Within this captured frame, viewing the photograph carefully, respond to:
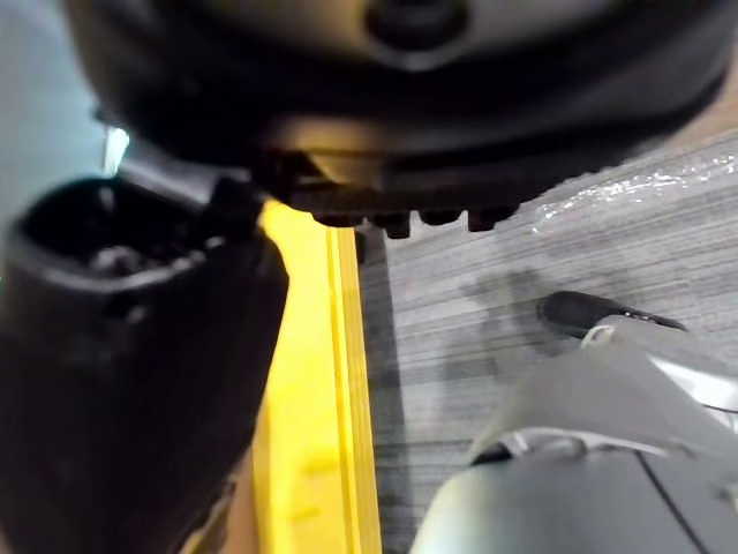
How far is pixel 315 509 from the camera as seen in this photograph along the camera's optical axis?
0.51 m

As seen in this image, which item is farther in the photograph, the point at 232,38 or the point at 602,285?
the point at 602,285

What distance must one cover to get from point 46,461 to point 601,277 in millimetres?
654

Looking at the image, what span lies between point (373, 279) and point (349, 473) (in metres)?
0.38

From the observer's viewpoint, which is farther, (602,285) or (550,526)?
(602,285)

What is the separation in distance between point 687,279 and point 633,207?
131mm

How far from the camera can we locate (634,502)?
0.08 m

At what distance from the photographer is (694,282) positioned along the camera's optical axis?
507 mm

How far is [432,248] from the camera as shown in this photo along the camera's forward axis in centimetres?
69.3

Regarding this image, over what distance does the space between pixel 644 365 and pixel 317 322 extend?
419mm

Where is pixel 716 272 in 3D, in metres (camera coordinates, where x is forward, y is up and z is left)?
(0.497, 0.016, -0.489)

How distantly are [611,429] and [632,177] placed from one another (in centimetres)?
58.9

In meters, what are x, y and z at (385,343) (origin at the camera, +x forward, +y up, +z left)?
(0.721, -0.123, -0.021)

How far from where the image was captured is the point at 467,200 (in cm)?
6.9

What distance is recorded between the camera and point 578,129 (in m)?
0.05

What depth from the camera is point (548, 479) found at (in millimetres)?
93

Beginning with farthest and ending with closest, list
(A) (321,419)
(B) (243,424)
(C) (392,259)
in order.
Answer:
(C) (392,259) → (A) (321,419) → (B) (243,424)

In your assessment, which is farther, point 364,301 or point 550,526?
point 364,301

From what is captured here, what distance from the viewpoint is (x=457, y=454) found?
0.64 m

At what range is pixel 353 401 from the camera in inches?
20.08

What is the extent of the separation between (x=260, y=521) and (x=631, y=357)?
58.6cm

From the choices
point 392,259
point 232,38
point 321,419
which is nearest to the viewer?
point 232,38

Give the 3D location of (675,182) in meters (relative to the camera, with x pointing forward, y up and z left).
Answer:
(0.522, 0.152, -0.449)
